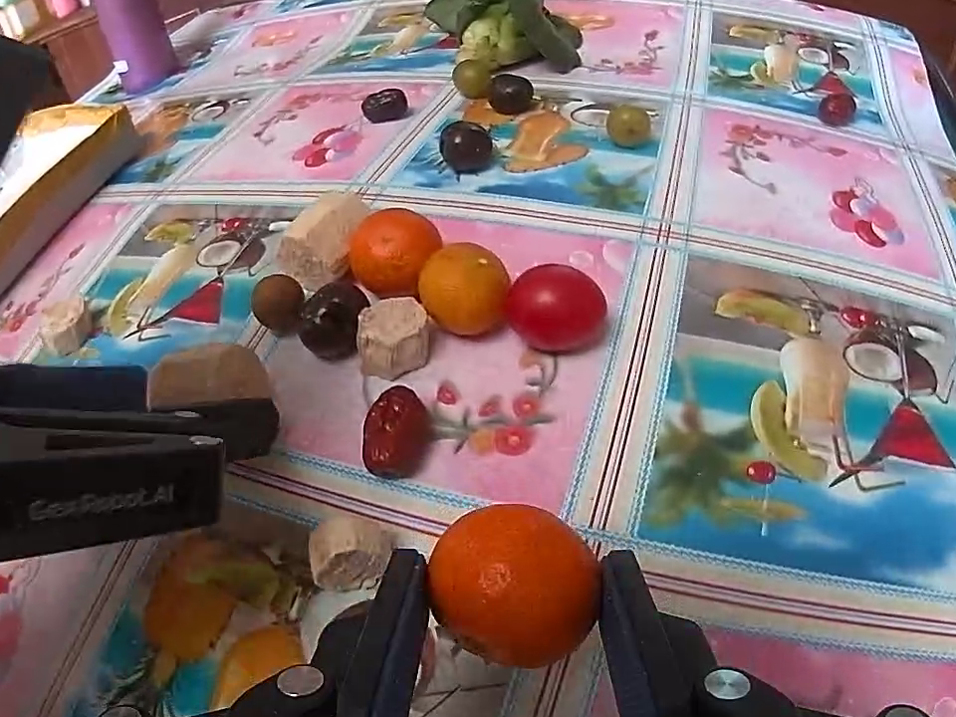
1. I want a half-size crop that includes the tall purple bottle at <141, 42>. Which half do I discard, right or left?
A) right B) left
A)
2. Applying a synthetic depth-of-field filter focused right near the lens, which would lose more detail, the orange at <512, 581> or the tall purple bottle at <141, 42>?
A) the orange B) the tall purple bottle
B)
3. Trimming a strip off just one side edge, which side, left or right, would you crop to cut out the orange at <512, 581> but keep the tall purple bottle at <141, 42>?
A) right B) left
A)
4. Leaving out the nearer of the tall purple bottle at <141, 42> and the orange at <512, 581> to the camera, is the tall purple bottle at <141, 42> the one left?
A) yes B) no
A)
